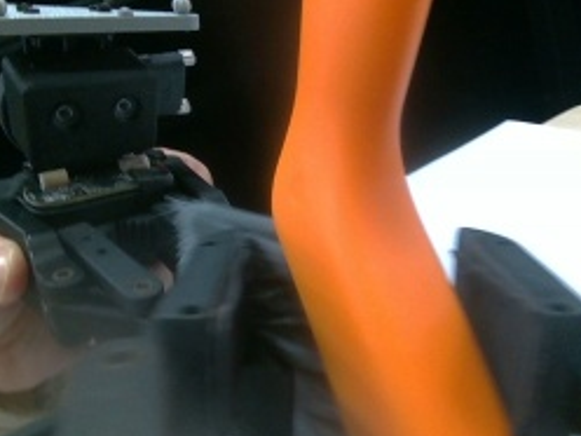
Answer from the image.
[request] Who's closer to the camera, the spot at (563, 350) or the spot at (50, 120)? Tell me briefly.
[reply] The spot at (563, 350), I think.
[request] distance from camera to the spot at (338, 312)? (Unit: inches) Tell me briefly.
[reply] 3.2 in or so.
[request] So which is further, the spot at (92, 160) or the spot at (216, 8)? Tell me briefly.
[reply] Probably the spot at (216, 8).
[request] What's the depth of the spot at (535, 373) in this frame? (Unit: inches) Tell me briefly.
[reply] About 2.7 in from the camera.
